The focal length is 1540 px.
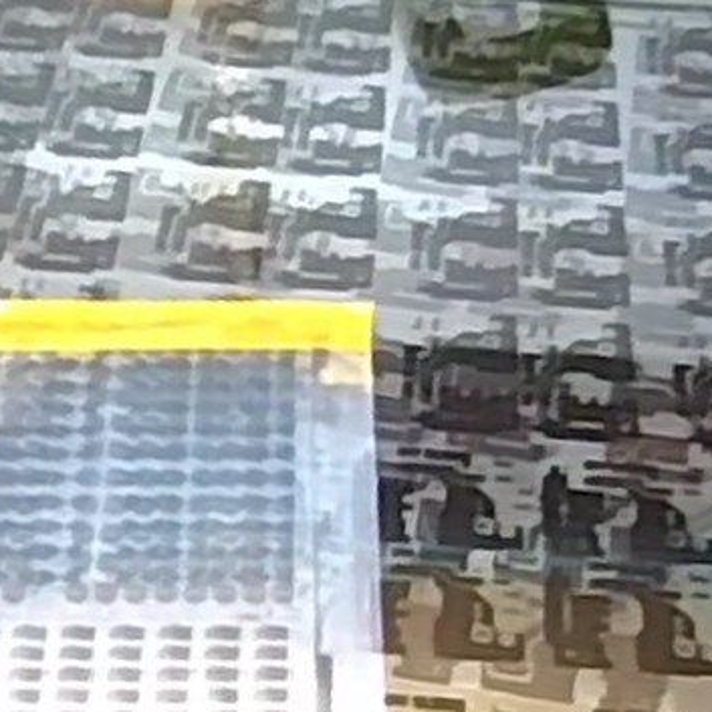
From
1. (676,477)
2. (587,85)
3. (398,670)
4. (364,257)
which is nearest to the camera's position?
(398,670)

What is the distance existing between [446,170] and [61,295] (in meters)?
0.149

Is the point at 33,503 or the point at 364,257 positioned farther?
the point at 364,257

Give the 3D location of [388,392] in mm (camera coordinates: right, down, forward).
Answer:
(10, 12, 495)

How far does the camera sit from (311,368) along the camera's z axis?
498 mm

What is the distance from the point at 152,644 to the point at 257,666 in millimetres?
30

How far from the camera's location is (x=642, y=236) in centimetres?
55.0

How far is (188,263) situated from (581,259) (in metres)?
0.137

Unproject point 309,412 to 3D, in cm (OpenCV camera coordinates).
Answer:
(-1.5, 1.8, 48.6)

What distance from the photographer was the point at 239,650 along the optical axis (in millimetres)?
426

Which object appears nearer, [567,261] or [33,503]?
[33,503]

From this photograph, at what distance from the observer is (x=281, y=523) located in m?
0.457

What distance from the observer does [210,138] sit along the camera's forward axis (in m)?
0.579

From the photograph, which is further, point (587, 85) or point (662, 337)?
point (587, 85)

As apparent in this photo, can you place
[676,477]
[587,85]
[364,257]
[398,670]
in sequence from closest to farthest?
[398,670], [676,477], [364,257], [587,85]

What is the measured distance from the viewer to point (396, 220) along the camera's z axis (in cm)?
55.0

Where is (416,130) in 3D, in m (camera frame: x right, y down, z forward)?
(0.023, -0.084, 0.585)

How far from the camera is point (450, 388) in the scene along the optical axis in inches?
19.61

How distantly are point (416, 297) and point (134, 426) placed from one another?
10.8cm

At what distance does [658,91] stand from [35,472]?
290mm

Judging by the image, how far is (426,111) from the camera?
59.2cm

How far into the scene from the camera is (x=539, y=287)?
1.746ft

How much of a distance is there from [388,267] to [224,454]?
101 millimetres
